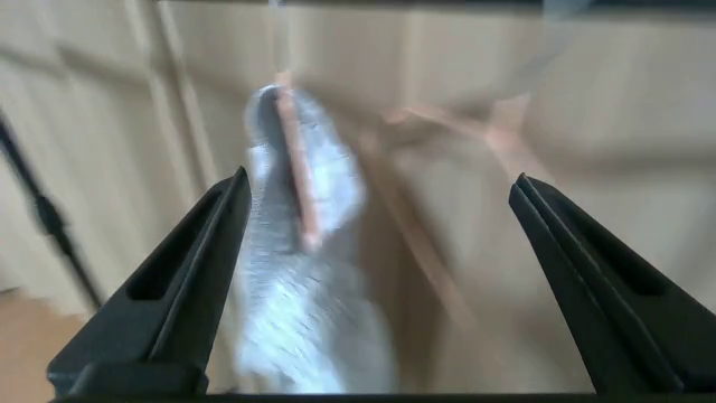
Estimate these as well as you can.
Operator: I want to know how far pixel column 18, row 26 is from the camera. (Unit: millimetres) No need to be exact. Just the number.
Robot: 488
